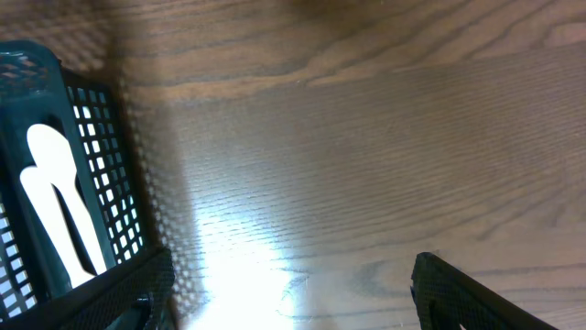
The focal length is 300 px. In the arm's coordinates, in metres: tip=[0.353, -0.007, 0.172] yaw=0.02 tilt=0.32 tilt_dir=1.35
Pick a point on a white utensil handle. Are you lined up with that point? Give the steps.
White utensil handle: at (39, 191)
Spot straight below the gripper: (275, 178)
Error right in the image: about -0.203 m
Error up in the image: about -0.008 m
Image right, in the arm's axes = (cos(yaw), sin(yaw)) = (cos(0.02), sin(0.02)) = (1.000, 0.020)
Image up, in the arm's axes = (-sin(yaw), cos(yaw)) = (-0.020, 1.000)
Move = error right * image right + error up * image up = -0.203 * (1.000, 0.020) + (-0.008) * (-0.020, 1.000) = (-0.203, -0.012) m
Target = tip + move = (0.353, -0.007) + (-0.203, -0.012) = (0.150, -0.019) m
Length of the move = sqrt((-0.203)^2 + (-0.012)^2) = 0.203 m
Lined up (within 0.02 m)? 0.203 >= 0.02, so no
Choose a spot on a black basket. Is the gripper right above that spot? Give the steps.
Black basket: at (43, 106)
Spot straight below the gripper: (275, 178)
Error right in the image: about -0.197 m
Error up in the image: about 0.064 m
Image right, in the arm's axes = (cos(yaw), sin(yaw)) = (cos(0.02), sin(0.02)) = (1.000, 0.020)
Image up, in the arm's axes = (-sin(yaw), cos(yaw)) = (-0.020, 1.000)
Move = error right * image right + error up * image up = -0.197 * (1.000, 0.020) + 0.064 * (-0.020, 1.000) = (-0.198, 0.060) m
Target = tip + move = (0.353, -0.007) + (-0.198, 0.060) = (0.155, 0.053) m
Length of the move = sqrt((-0.198)^2 + 0.060^2) = 0.207 m
Lined up (within 0.02 m)? 0.207 >= 0.02, so no
